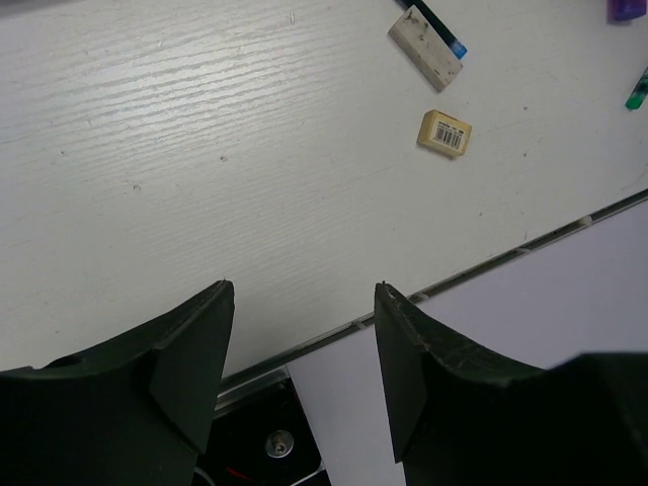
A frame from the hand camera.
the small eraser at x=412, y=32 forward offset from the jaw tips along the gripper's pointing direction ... 19.2 centimeters
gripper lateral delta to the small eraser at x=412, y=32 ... 6.7 centimeters to the right
